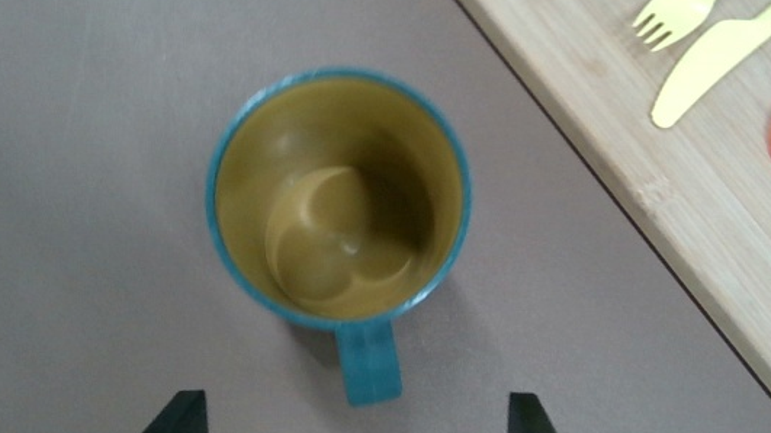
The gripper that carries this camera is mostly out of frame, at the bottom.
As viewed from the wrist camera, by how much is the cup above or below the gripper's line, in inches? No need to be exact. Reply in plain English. Around 3in up, I think.
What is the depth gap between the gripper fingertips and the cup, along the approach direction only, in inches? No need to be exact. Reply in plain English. Roughly 5in ahead of the tips.
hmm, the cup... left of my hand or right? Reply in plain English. My answer: left.
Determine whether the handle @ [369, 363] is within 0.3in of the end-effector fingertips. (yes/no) No
